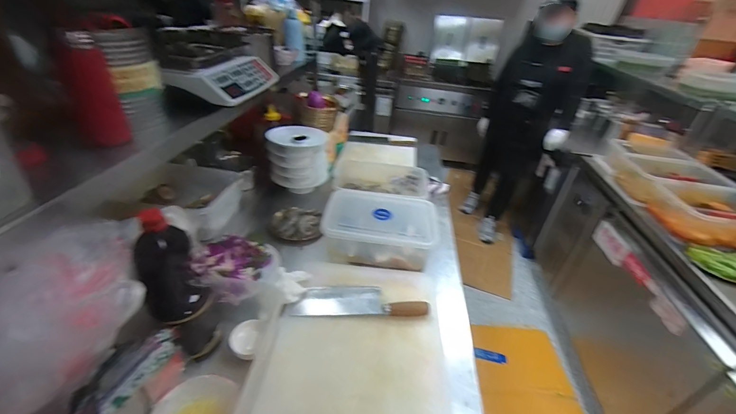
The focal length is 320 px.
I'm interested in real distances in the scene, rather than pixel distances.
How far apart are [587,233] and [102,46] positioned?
1823 mm

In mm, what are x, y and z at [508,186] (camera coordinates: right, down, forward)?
(956, -137, 2191)

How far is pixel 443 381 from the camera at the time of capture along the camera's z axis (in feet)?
2.001

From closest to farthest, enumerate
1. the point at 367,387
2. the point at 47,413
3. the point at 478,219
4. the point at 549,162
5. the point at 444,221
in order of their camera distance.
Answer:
the point at 47,413
the point at 367,387
the point at 444,221
the point at 549,162
the point at 478,219

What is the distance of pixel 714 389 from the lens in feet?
2.884

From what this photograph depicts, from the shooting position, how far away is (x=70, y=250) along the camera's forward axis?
40.6 cm

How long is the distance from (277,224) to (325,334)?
1.284 feet

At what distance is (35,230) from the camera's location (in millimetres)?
399

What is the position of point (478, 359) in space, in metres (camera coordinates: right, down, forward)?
(0.506, 0.697, 1.469)

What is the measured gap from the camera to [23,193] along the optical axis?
0.395 meters

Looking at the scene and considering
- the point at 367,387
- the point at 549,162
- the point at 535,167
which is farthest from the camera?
the point at 535,167

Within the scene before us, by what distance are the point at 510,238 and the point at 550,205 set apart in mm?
394

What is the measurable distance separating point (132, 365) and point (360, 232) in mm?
526

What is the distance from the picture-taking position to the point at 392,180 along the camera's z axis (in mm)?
1169

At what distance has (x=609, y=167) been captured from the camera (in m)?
1.451

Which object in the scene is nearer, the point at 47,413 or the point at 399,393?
the point at 47,413

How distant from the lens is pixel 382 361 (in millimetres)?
622

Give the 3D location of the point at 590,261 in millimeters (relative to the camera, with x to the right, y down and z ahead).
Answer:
(1036, 255, 1495)

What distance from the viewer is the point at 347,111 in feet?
4.604

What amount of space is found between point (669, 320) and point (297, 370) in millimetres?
1191

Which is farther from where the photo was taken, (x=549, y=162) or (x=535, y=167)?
(x=535, y=167)

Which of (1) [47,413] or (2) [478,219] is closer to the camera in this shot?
(1) [47,413]

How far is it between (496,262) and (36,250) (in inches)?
73.52
